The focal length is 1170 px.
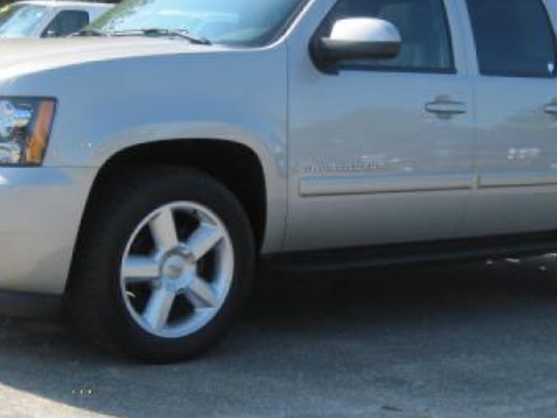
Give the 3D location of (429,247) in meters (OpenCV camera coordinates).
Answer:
(0.80, 0.21, 6.24)

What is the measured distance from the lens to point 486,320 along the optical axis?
6716mm

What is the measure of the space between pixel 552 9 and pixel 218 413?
3630 mm

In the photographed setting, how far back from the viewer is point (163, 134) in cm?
505

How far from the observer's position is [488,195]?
20.9ft

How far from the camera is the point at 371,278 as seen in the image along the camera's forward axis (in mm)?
7602

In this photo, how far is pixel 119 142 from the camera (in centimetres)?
491

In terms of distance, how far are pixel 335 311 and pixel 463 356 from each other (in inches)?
40.1

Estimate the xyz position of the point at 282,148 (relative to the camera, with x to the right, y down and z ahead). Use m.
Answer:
(0.02, -0.28, 5.44)

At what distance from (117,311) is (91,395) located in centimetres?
42

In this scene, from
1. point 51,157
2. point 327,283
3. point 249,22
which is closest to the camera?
point 51,157

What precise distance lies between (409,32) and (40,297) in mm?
2469

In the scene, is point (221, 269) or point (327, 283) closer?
point (221, 269)

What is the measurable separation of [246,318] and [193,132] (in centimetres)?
150

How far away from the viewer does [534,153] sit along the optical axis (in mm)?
6600

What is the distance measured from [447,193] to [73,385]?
233 cm

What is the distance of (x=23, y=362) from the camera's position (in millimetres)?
5094

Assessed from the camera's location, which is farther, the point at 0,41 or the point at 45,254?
the point at 0,41

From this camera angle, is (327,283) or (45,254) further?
(327,283)

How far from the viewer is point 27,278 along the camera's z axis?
4.82 metres

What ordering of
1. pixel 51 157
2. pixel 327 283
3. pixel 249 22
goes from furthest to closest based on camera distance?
pixel 327 283 > pixel 249 22 > pixel 51 157

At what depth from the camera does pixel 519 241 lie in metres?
6.76

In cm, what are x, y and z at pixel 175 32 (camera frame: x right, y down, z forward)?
(-50, -86, 571)
